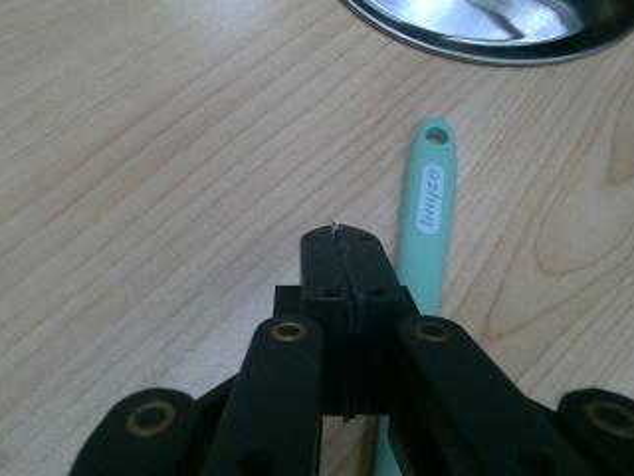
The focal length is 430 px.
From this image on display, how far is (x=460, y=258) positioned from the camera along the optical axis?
0.132 m

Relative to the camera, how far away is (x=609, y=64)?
6.57 inches

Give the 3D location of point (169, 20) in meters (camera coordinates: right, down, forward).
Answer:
(-0.060, -0.087, 0.168)

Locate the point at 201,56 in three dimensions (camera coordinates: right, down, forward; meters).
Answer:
(-0.044, -0.069, 0.161)

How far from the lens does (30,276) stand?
12.3 cm

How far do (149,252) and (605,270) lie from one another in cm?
13.7

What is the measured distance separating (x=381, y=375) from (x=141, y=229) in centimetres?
8.9

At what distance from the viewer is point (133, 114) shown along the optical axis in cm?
14.9

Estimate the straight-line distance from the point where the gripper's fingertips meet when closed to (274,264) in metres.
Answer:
0.023

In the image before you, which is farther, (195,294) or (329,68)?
(329,68)

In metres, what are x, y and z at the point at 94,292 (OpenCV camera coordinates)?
(-0.066, 0.016, 0.122)

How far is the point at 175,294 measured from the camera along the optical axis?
123 millimetres

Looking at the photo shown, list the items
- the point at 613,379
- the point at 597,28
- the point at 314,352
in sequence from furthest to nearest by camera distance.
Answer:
the point at 597,28
the point at 613,379
the point at 314,352

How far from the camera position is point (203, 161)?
14.2 centimetres

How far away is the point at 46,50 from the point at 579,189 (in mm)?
200

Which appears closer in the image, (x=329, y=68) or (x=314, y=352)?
(x=314, y=352)

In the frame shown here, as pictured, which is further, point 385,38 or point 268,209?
point 385,38

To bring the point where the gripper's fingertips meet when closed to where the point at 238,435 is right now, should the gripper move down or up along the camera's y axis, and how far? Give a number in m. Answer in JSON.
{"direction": "down", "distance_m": 0.017}

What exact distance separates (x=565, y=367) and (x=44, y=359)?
14.3 cm

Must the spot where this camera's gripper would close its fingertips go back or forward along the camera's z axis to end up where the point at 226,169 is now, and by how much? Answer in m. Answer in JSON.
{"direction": "forward", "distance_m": 0.028}

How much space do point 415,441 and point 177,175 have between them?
0.107 meters

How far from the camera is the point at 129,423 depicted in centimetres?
5.5

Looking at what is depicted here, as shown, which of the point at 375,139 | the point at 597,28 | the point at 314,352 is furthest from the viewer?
the point at 597,28

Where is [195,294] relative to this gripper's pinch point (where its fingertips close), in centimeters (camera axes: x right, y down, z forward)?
(-3.9, 1.0, 1.1)

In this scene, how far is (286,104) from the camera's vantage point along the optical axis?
15.3 centimetres

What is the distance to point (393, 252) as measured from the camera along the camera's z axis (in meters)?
0.133

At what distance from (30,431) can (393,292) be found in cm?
10.1
